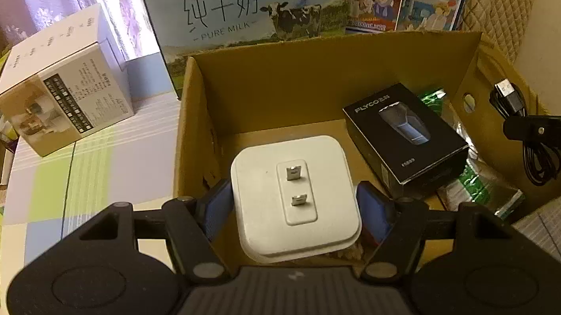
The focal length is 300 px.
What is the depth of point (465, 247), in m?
0.062
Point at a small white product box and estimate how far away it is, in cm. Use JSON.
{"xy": [62, 84], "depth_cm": 28.1}
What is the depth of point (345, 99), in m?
0.342
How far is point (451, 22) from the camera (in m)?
0.436
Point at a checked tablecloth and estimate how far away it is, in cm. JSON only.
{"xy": [86, 171], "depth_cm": 31.6}
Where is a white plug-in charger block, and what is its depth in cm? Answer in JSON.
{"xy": [296, 199], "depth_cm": 12.7}
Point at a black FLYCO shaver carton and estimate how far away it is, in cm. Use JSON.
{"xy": [405, 136], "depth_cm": 26.9}
